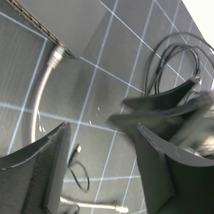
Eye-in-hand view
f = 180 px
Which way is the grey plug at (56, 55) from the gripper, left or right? left
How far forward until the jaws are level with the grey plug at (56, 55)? 13.9 cm
